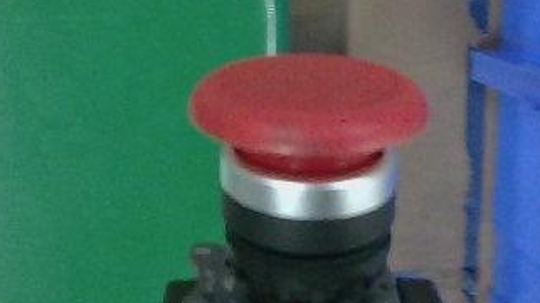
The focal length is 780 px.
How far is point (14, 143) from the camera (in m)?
0.279
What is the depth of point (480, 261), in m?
0.382
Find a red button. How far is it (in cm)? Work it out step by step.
Pixel: (310, 116)
Endpoints: (192, 116), (426, 116)
Size in pixels = 426 - 192 = 234 px
Real size ~ 4.1 cm
Depth = focal length * real size / size in pixels = 780 * 4.1 / 234 = 13.7 cm
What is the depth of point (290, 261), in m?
0.131
